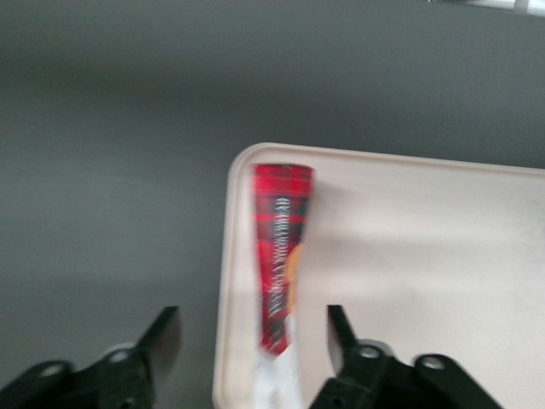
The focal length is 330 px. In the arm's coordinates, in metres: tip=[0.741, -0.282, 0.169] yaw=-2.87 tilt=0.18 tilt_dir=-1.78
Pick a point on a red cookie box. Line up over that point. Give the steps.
Red cookie box: at (281, 247)
Spot straight below the gripper: (248, 263)
Gap right in the image: about 0.020 m
Gap up in the image: about 0.029 m
Image right, in the arm's axes = (cos(yaw), sin(yaw)) = (cos(-2.87), sin(-2.87)) = (-0.963, -0.268)
Image up, in the arm's axes = (-sin(yaw), cos(yaw)) = (0.268, -0.963)
Move = gap right * image right + gap up * image up = 0.020 * (-0.963, -0.268) + 0.029 * (0.268, -0.963) = (-0.011, -0.033) m
Goal = tip + move = (0.741, -0.282) + (-0.011, -0.033) = (0.730, -0.315) m
Length of the move = sqrt((-0.011)^2 + (-0.033)^2) = 0.035 m
Lined up before moving (within 0.02 m)? 0.035 >= 0.02, so no
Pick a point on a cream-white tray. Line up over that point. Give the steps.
Cream-white tray: at (409, 255)
Spot straight below the gripper: (248, 263)
Gap right in the image: about 0.158 m
Gap up in the image: about 0.003 m
Image right, in the arm's axes = (cos(yaw), sin(yaw)) = (cos(-2.87), sin(-2.87)) = (-0.963, -0.268)
Image up, in the arm's axes = (-sin(yaw), cos(yaw)) = (0.268, -0.963)
Move = gap right * image right + gap up * image up = 0.158 * (-0.963, -0.268) + 0.003 * (0.268, -0.963) = (-0.151, -0.045) m
Goal = tip + move = (0.741, -0.282) + (-0.151, -0.045) = (0.590, -0.327) m
Length of the move = sqrt((-0.151)^2 + (-0.045)^2) = 0.158 m
Lined up before moving (within 0.02 m)? 0.158 >= 0.02, so no
